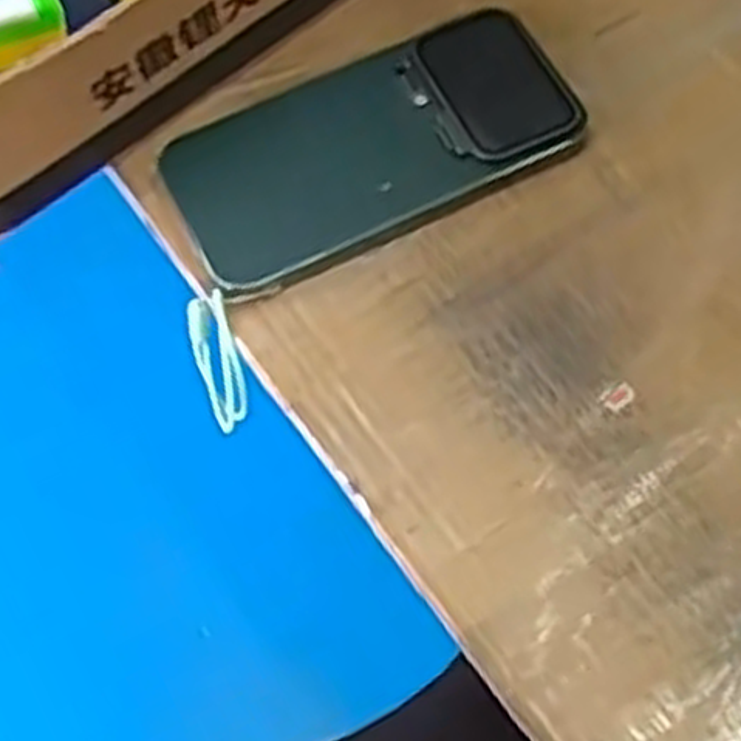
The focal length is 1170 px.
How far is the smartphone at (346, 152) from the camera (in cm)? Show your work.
Edge pixels: (187, 230), (552, 64)
True size across the view ≈ 16.4 cm
Apparent size = √((552 - 187)² + (230 - 64)²) = 401 px
Depth = focal length × true size / apparent size = 1170 × 16.4 / 401 = 47.9 cm
